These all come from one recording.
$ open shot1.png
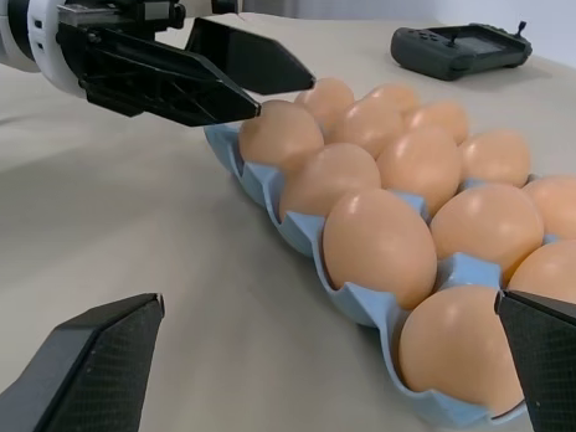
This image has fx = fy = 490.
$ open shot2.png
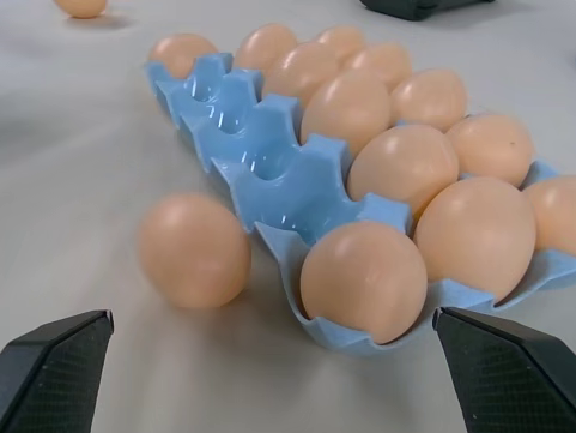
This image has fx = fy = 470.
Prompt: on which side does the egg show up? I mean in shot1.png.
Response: Right.

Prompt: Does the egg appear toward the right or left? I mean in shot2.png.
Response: Left.

